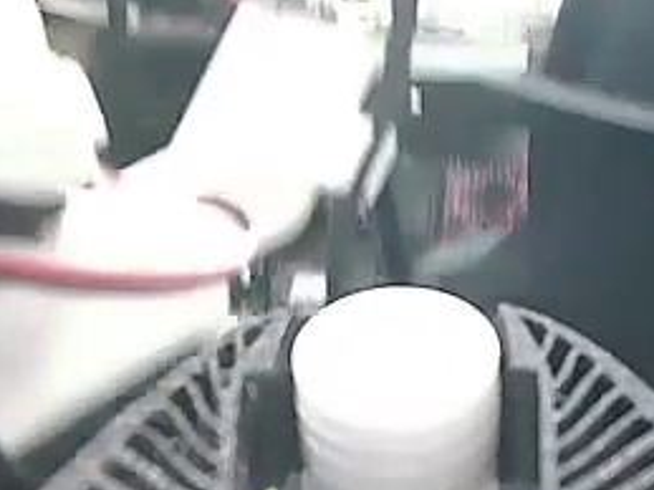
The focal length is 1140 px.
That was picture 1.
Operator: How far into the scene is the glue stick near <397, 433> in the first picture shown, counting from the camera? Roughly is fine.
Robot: 12 centimeters
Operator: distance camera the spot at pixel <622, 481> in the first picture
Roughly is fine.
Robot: 10 centimeters
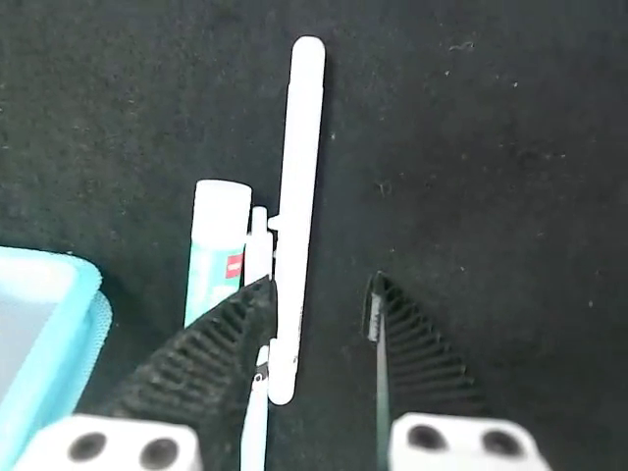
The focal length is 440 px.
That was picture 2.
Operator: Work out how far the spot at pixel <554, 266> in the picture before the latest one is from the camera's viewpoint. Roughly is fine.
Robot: 70 centimeters
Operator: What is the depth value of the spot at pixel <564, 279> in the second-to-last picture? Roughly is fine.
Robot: 70 centimeters
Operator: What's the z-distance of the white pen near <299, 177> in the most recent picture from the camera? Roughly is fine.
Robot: 17 centimeters
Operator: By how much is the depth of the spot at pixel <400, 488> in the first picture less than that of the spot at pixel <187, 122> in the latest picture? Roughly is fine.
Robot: 5 centimeters
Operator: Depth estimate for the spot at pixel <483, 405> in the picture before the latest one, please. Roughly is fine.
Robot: 12 centimeters
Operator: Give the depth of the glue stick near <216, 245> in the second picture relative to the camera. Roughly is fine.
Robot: 17 centimeters
